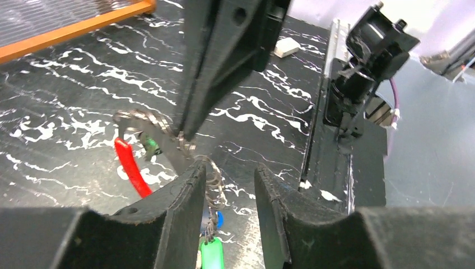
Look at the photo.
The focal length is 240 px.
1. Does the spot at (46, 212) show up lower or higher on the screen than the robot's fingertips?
lower
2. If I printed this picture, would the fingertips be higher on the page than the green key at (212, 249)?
yes
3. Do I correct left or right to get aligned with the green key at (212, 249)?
left
